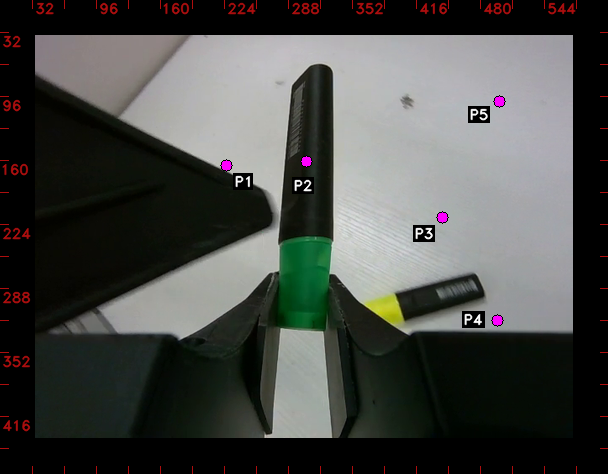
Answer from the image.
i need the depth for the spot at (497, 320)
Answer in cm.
About 27.8 centimetres from the camera.

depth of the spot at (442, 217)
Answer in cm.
That's 33.0 centimetres.

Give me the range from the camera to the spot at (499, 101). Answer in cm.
About 36.1 centimetres from the camera.

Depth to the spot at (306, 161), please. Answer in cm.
The spot at (306, 161) sits about 12.5 centimetres away.

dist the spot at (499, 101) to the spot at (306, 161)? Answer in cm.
Best guess: 34.3 centimetres.

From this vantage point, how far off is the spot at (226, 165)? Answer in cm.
Its depth is about 46.4 centimetres.

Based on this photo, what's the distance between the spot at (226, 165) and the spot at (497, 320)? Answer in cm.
Roughly 36.9 centimetres.

